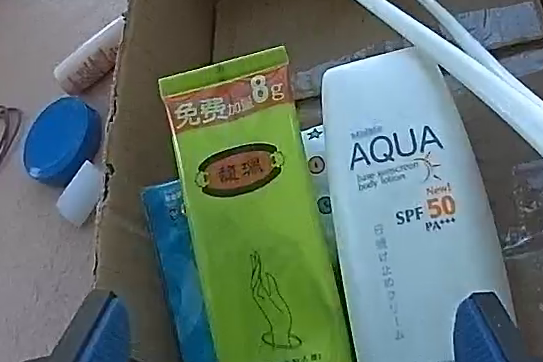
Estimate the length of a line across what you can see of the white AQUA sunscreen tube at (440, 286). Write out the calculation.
Real size ~ 4.6 cm
Opposite edges: (347, 304), (505, 275)
Apparent size = sqrt((505 - 347)**2 + (304 - 275)**2) = 161 px
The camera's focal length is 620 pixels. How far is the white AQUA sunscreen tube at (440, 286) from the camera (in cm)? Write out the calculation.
Distance from the camera = focal length * real size / apparent size = 620 * 4.6 / 161 = 17.7 cm
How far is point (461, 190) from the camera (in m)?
0.17
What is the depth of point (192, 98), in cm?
21.4
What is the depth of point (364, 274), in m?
0.17
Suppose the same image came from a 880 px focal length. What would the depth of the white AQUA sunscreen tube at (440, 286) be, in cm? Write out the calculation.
Distance from the camera = focal length * real size / apparent size = 880 * 4.6 / 161 = 25.1 cm
